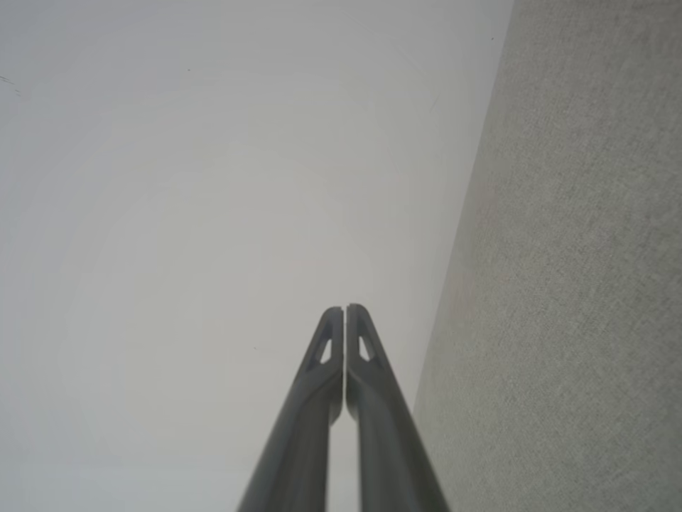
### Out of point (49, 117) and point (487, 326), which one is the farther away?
Point (49, 117)

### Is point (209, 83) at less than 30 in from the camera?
Yes

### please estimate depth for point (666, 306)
5.5 in

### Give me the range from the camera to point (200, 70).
17.2 in

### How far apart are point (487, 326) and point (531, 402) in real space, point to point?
3.0 in

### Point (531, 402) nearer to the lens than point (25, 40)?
Yes

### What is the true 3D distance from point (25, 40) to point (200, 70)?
8.3 in

